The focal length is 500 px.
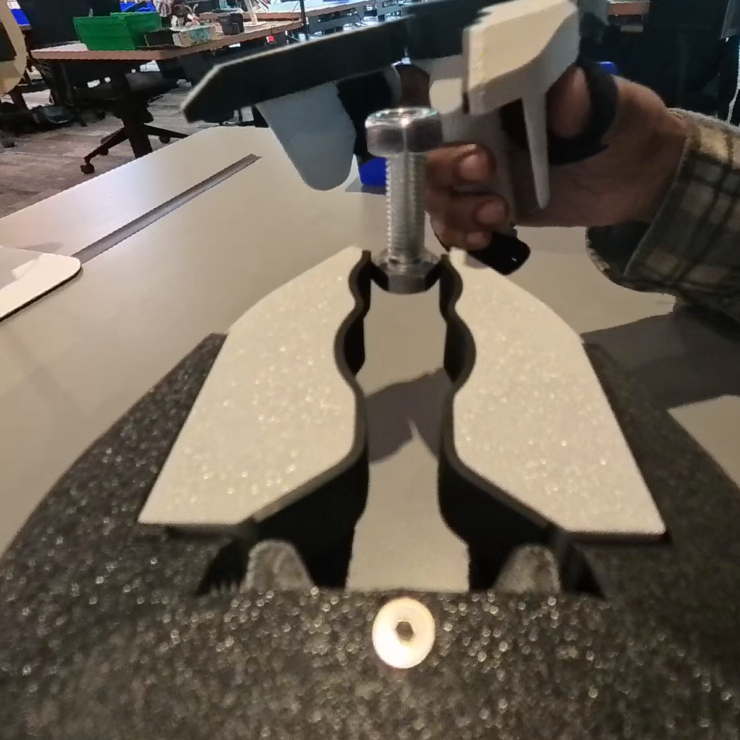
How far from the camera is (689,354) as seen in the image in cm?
29.5

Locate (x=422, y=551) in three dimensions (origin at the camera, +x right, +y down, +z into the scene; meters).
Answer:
(0.024, 0.074, 0.226)

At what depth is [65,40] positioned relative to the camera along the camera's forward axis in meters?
2.673

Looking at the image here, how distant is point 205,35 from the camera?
6.910 ft

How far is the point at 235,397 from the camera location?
8.4 centimetres

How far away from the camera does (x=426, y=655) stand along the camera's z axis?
5.4 cm

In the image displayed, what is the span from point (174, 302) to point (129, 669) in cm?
37.6

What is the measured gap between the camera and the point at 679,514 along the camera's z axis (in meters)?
0.066

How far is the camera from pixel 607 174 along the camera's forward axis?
208mm

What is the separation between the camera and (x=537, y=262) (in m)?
0.390

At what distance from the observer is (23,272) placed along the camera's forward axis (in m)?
0.448

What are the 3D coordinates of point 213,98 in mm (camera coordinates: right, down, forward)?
(-55, -97, 167)

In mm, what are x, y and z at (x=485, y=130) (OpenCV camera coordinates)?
(47, -97, 182)

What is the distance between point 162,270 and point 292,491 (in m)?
0.417
